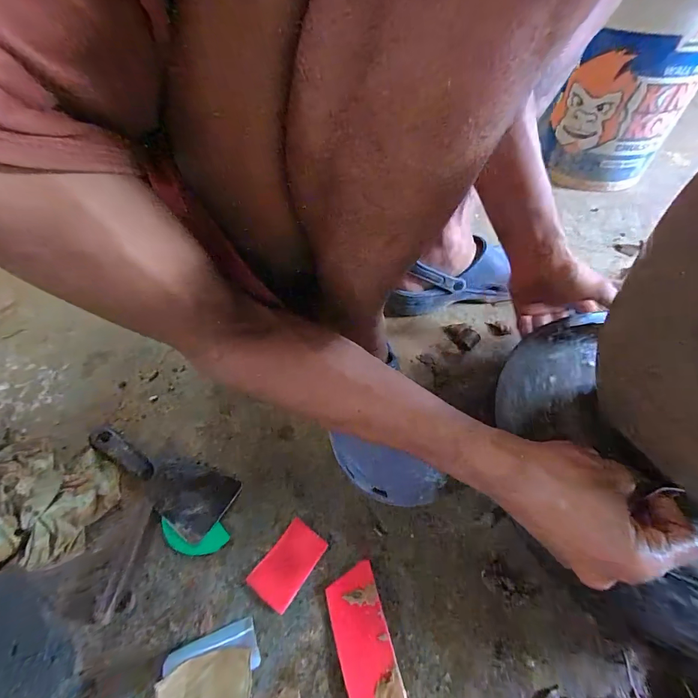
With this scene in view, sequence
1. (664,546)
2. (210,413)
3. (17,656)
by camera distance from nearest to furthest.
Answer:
(664,546), (17,656), (210,413)

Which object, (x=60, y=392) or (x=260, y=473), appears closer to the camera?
(x=260, y=473)

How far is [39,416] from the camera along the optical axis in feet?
1.56

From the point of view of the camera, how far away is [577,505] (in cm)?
22.5

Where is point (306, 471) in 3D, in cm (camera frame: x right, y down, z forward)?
(-4.8, 14.2, 42.0)

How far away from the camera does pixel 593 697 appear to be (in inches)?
11.54

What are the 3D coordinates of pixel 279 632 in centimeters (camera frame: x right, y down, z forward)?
(-6.2, 25.7, 32.8)

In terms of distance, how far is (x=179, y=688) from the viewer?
29.6 centimetres

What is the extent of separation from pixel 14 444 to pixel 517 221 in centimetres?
60.3

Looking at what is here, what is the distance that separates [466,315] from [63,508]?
55.5cm

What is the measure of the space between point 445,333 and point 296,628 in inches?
15.52

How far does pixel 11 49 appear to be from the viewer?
12.8 centimetres

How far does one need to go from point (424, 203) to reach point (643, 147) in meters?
0.82

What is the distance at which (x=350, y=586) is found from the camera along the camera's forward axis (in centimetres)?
34.4

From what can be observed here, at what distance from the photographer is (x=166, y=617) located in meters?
0.34

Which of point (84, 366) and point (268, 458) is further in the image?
point (84, 366)

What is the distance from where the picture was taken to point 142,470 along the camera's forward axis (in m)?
0.42

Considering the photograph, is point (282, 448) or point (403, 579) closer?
point (403, 579)

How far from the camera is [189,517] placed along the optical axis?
391 mm

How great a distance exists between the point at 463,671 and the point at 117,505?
378 millimetres

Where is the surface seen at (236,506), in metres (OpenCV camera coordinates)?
(-0.122, 0.173, 0.401)

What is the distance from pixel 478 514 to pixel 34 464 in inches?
18.11

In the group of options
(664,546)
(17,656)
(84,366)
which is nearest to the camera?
(664,546)
